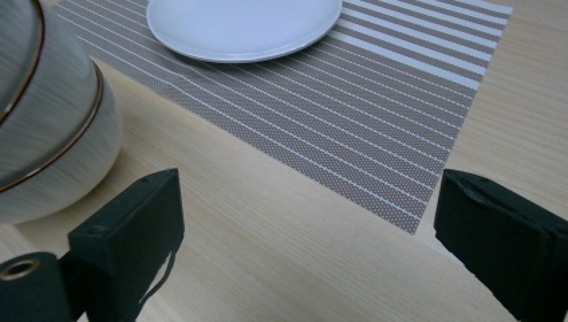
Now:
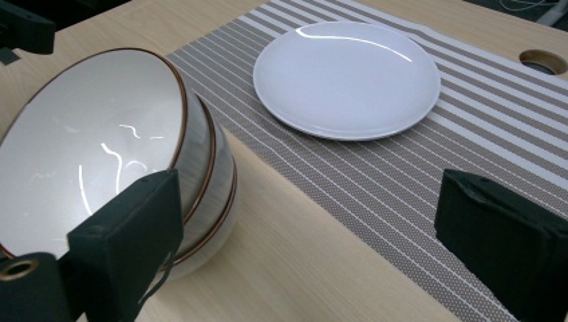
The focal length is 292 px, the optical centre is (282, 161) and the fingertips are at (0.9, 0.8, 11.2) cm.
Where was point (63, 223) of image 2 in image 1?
out of view
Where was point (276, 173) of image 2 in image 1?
[177, 106]
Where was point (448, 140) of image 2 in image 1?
[354, 55]
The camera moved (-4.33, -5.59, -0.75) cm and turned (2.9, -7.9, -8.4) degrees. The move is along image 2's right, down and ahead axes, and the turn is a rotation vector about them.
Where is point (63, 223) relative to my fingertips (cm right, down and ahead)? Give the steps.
In image 1: out of view, so can't triangulate
Estimated depth ~ 15.9 cm
Right of the camera ~ -12.1 cm
Down from the camera ~ 3.4 cm
Offset = (right, down, depth) - fingertips = (-12.1, 3.4, 15.9) - (0.9, 0.8, 11.2) = (-13.0, 2.6, 4.7) cm
If I closed now, would that point be between the fingertips? no
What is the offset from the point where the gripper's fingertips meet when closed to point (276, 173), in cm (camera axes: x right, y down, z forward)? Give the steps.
In image 1: (177, 106)
Lens distortion: small
With the camera's turn undone = (177, 106) rotated by (-2.9, 7.9, 8.4) degrees = (229, 112)
Shift in y = 112 - 173 = -61 px
Pixels from centre = 112 - 161 = -49 px
Depth = (focal length * move down - pixels from centre * move ahead) / shift = (292 * (-5.59) - (-49) * (-0.75)) / (-61) = (-1632.28 - 36.75) / (-61) = -1669.03 / (-61) = 27.4 cm
Right of the camera = (x - centre x) * depth / focal length = (276 - 282) * 27.4 / 292 = -0.6 cm
Down from the camera = (y - centre y) * depth / focal length = (173 - 161) * 27.4 / 292 = 1.1 cm
Offset = (right, down, depth) - fingertips = (-0.6, 1.1, 27.4) - (0.9, 0.8, 11.2) = (-1.5, 0.3, 16.2) cm
If I closed now, would that point be between the fingertips? no
